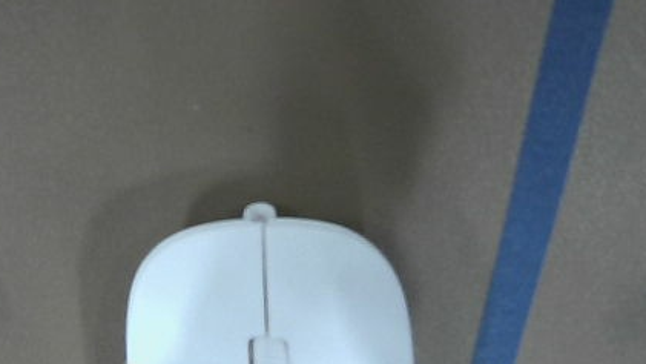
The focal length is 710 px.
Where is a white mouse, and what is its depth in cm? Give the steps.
Pixel: (272, 349)
Endpoints: (126, 340), (411, 340)
Apparent size = 411 - 126 = 285 px
Actual size ≈ 5.5 cm
Distance = focal length * actual size / apparent size = 710 * 5.5 / 285 = 13.7 cm
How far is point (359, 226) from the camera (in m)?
0.15
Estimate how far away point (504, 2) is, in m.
0.12
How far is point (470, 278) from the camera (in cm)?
15.2
